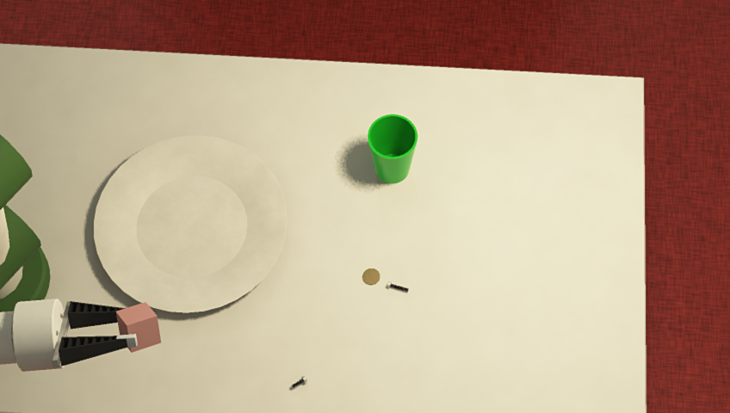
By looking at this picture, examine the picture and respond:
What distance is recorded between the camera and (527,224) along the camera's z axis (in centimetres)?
202.9

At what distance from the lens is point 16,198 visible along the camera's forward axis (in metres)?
2.057

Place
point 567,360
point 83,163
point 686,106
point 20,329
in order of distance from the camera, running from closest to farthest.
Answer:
point 20,329 < point 567,360 < point 83,163 < point 686,106

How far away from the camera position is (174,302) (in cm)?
197.4

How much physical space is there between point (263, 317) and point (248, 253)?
91 mm

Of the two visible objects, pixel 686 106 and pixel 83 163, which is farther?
pixel 686 106

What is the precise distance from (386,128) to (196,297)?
0.335m

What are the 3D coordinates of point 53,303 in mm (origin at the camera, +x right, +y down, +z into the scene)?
(-324, 101, 1578)

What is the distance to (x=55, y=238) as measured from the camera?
79.97 inches

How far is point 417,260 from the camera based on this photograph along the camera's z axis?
79.16 inches

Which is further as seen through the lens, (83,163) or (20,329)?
(83,163)

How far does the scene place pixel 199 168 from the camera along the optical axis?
2.063 meters

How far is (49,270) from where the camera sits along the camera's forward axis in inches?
78.91

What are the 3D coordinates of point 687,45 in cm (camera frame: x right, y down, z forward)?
(64.6, -32.3, 303.3)

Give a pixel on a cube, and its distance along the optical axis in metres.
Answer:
(139, 325), 1.574 metres

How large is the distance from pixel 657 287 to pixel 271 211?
1048mm

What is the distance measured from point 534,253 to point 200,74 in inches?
21.02

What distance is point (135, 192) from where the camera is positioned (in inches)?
80.61

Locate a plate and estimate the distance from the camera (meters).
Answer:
(190, 224), 2.033 meters
